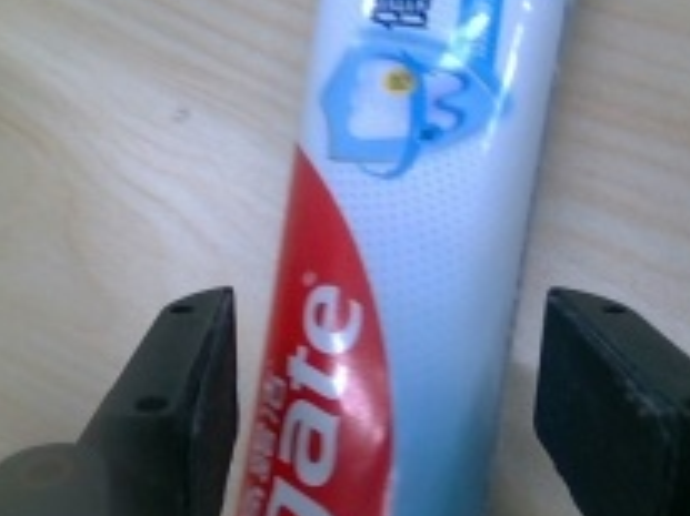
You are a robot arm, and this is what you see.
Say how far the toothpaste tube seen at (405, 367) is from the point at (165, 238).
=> approximately 6.8 centimeters
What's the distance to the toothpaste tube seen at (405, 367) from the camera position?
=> approximately 10.5 centimeters
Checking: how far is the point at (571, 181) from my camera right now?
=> approximately 14.2 centimeters
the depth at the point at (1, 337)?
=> approximately 15.0 centimeters
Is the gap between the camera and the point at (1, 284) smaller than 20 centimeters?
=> yes
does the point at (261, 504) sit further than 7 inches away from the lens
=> no
